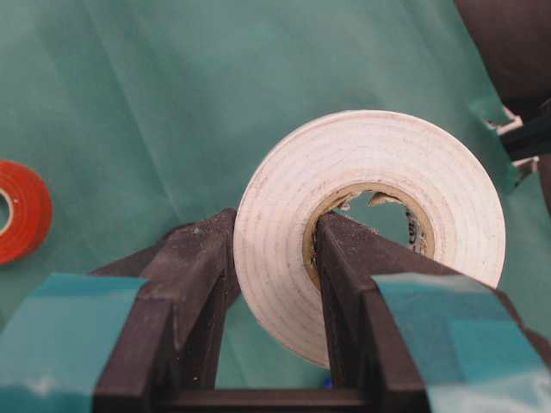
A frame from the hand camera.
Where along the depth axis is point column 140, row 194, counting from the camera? ~0.399 metres
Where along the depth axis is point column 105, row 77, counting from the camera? ~0.404 metres
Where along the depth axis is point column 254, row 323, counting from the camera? ~0.391 metres
